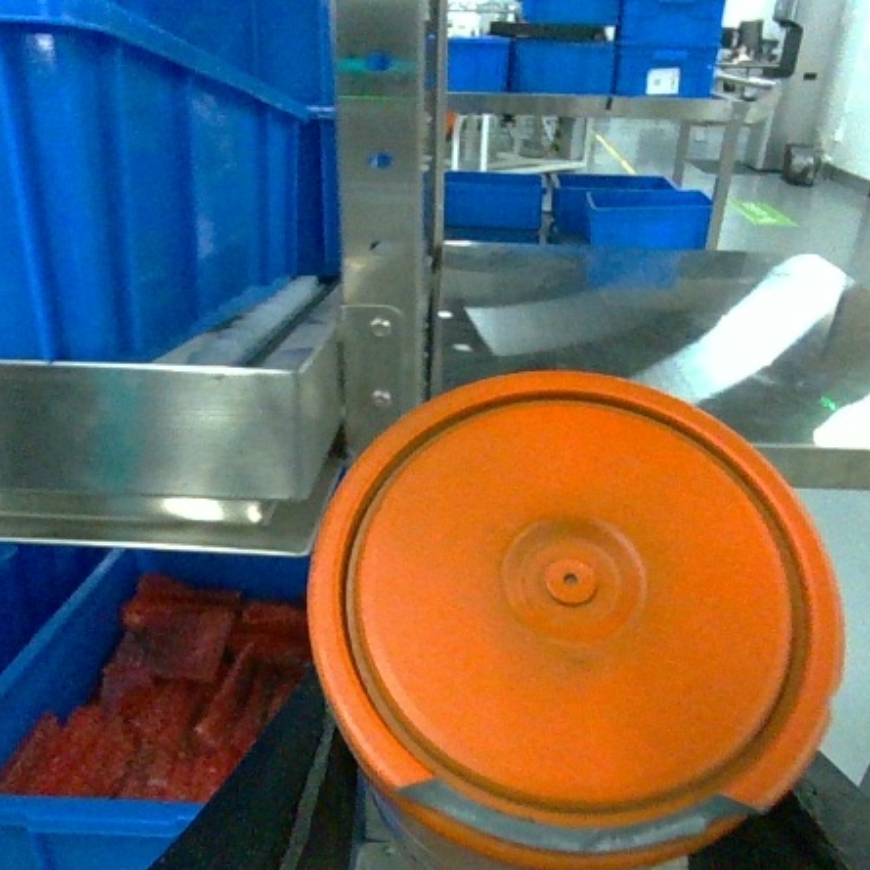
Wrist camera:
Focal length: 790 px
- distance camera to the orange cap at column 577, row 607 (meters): 0.064
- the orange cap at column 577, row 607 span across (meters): 0.042
